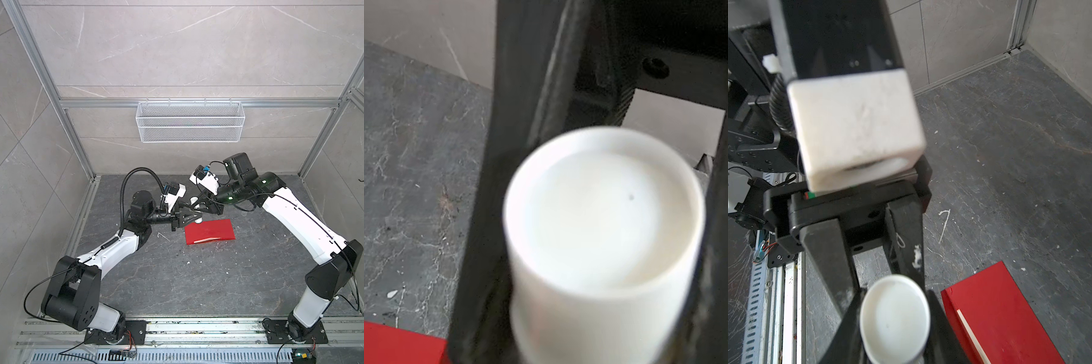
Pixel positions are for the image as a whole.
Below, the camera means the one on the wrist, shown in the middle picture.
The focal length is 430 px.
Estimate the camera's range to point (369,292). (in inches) 16.5 inches.
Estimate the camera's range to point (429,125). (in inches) 24.1 inches.
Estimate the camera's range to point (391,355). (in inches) 15.1 inches.
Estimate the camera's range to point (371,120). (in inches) 23.0 inches.
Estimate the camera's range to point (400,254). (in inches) 17.9 inches.
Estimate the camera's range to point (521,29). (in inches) 2.4 inches.
